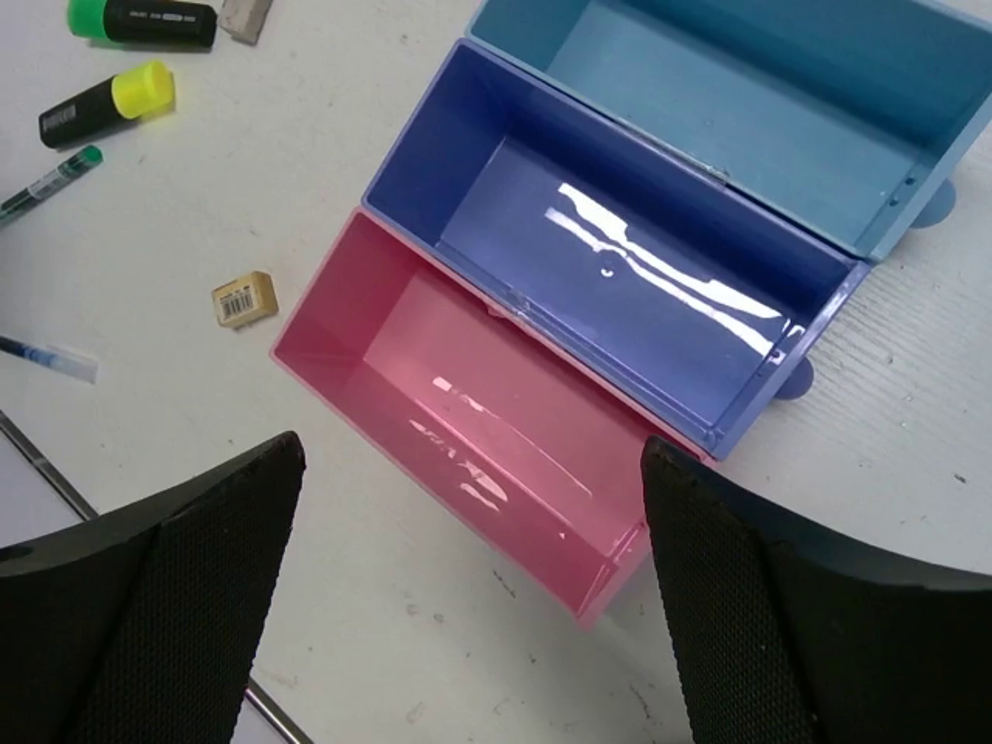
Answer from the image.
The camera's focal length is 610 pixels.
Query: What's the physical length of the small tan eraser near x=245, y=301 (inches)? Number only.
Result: 1.4
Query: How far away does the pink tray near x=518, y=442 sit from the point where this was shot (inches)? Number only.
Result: 11.3
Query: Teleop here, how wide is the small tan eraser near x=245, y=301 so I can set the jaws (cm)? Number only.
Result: 2.5
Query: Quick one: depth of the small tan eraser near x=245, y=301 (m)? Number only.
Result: 0.332
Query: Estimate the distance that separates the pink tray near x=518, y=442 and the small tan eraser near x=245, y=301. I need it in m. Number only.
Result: 0.171
